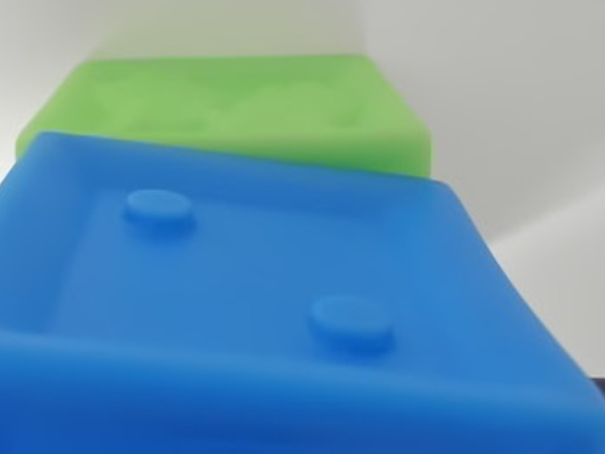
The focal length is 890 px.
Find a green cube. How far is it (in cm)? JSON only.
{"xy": [310, 109], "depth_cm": 12.9}
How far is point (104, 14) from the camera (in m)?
0.160
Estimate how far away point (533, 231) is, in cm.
17.3
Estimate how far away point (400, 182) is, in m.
0.112
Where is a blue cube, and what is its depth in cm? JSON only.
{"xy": [183, 365], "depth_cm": 6.7}
